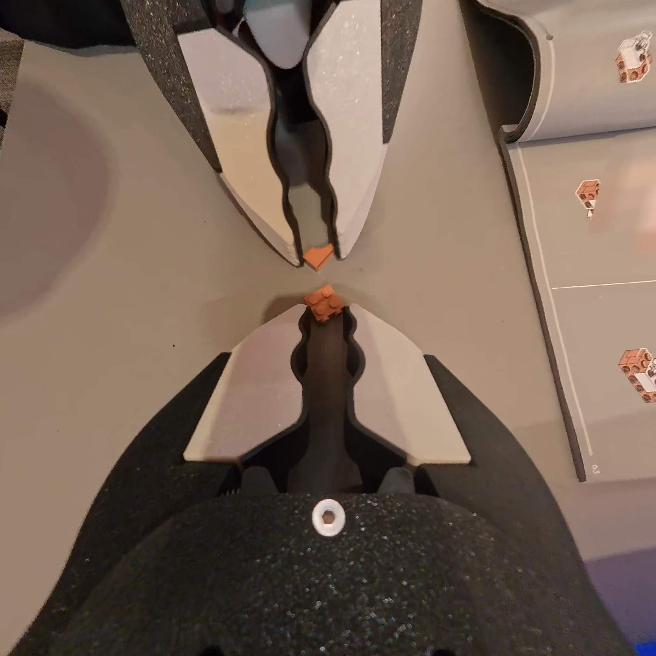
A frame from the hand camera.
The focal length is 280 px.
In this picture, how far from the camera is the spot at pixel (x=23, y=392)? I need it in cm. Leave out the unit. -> 15
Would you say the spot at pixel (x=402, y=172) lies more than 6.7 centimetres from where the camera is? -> Yes.
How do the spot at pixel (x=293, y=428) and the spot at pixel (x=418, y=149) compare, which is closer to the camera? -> spot at pixel (x=293, y=428)
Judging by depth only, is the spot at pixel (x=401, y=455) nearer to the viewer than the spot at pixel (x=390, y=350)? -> Yes.
